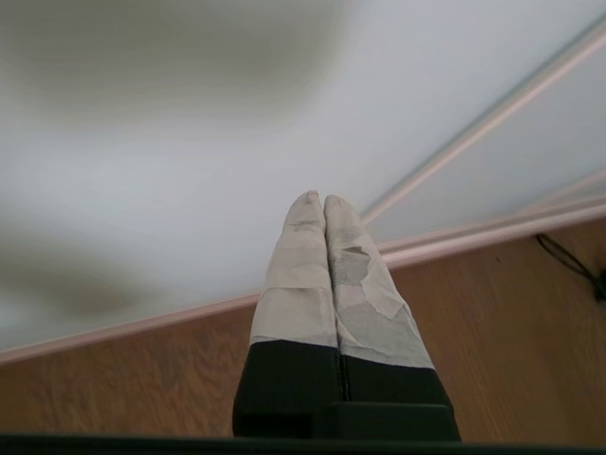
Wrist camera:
The range from the camera to the door near (129, 189) is 30 cm.
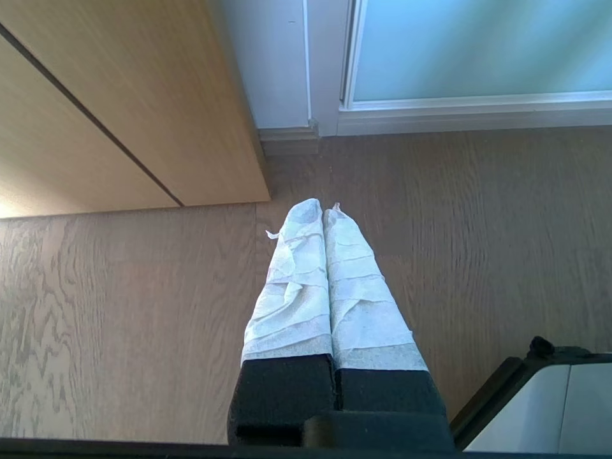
The range from the camera to the tan wood-grain cabinet near (80, 96) is 39 cm.
